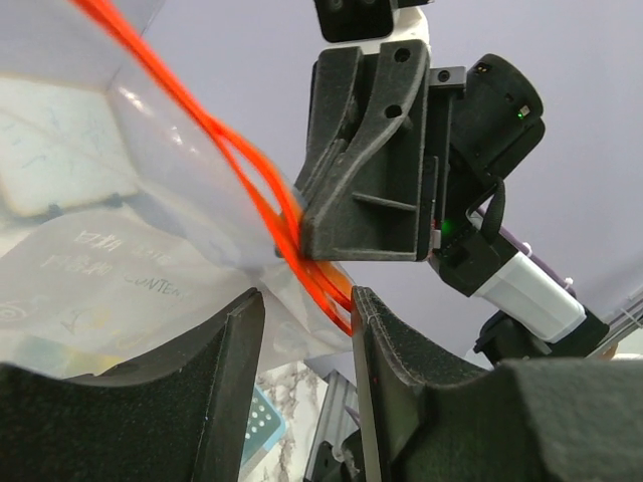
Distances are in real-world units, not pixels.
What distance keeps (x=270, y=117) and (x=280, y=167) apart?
96mm

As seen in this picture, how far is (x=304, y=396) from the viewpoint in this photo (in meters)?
0.757

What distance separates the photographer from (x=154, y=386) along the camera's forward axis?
59 millimetres

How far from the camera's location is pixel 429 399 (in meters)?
0.049

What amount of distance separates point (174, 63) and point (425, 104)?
0.738m

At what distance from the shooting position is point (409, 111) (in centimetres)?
18.2

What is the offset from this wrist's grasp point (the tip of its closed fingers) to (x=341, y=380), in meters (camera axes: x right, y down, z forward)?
(0.042, 0.280, 0.728)

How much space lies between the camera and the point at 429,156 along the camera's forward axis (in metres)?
0.184

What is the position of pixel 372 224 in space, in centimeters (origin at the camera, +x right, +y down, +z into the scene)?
(1.9, -0.9, 16.2)

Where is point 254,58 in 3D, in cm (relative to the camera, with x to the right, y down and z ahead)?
(-13.3, -35.5, 74.1)

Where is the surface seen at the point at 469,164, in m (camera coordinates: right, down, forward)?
(0.097, -0.055, 0.262)

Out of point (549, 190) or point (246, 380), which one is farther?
point (549, 190)

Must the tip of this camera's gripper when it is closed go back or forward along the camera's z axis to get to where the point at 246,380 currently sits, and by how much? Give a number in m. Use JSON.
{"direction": "back", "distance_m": 0.030}

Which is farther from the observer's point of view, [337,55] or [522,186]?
[522,186]

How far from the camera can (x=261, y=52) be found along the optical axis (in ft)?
2.415

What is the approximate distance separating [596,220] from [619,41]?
11.17 inches

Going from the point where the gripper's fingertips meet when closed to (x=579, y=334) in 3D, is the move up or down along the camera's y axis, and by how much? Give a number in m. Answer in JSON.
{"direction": "down", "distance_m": 0.077}

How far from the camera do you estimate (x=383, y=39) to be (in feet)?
0.688

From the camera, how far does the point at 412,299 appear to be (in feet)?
2.653

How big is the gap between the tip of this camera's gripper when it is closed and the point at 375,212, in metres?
0.046

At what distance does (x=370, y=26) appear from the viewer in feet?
0.686

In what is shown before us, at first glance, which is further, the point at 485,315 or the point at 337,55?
the point at 485,315

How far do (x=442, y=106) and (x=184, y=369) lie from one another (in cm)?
17.6

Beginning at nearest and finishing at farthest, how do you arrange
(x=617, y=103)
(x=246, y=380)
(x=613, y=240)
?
(x=246, y=380)
(x=617, y=103)
(x=613, y=240)

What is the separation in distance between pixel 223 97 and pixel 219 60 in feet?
0.222

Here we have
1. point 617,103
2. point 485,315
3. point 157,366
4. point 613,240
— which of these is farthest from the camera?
point 485,315

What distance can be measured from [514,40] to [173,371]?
737mm
